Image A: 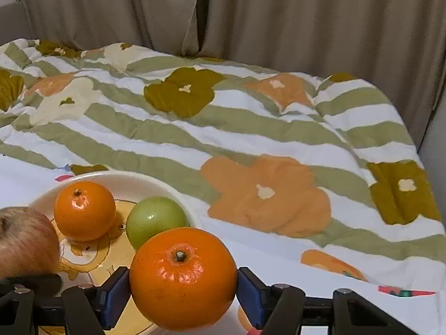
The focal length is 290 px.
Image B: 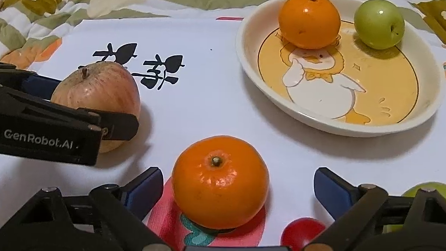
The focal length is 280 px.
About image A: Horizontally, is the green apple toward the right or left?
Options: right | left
left
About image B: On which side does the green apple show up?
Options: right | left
right
